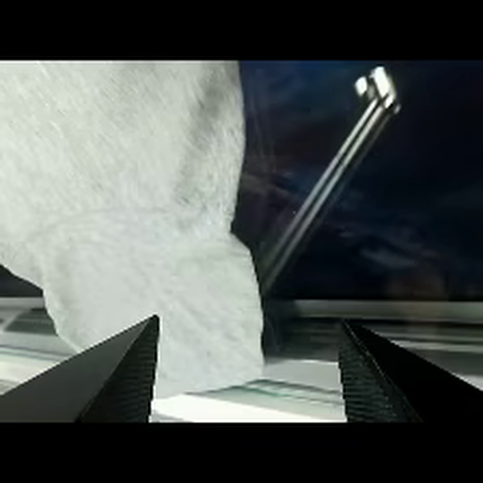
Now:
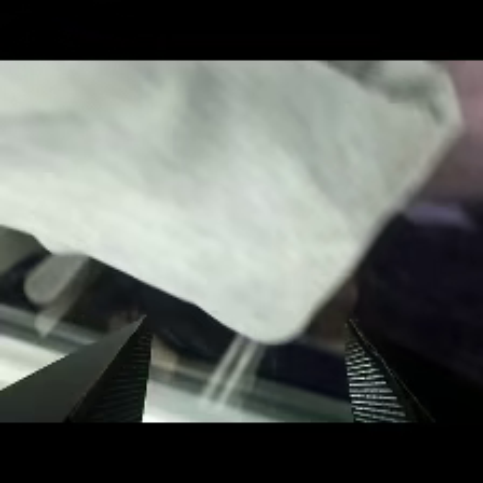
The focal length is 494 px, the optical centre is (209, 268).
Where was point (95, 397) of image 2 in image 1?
on the gripper
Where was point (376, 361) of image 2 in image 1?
on the gripper
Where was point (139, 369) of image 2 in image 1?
on the gripper
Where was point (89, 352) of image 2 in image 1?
on the gripper
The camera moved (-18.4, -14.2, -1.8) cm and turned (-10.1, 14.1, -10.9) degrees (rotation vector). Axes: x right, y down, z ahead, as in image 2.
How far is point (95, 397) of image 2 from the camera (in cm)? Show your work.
Same point in image 1: it moves with the camera, so can't triangulate
Estimated depth ≈ 13.6 cm
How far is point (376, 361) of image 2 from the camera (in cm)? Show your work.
Same point in image 1: it moves with the camera, so can't triangulate
Estimated depth ≈ 15.4 cm
